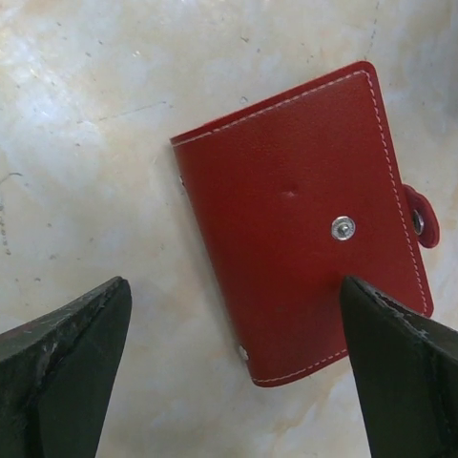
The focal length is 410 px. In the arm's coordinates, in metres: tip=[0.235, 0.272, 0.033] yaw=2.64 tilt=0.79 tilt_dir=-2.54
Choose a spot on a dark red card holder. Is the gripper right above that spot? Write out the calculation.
Dark red card holder: at (311, 217)
Where the gripper would land: (234, 288)
Error right in the image ≈ 0.025 m
Error up in the image ≈ 0.026 m
Image right, in the arm's axes = (cos(yaw), sin(yaw)) = (cos(2.64), sin(2.64)) = (-0.877, 0.481)
Image up, in the arm's axes = (-sin(yaw), cos(yaw)) = (-0.481, -0.877)
Move = error right × image right + error up × image up = 0.025 × (-0.877, 0.481) + 0.026 × (-0.481, -0.877) = (-0.034, -0.011) m
Target = tip + move = (0.235, 0.272) + (-0.034, -0.011) = (0.201, 0.261) m
Distance to move = √((-0.034)² + (-0.011)²) = 0.036 m
Lined up (within 0.02 m)? 0.036 ≥ 0.02, so no
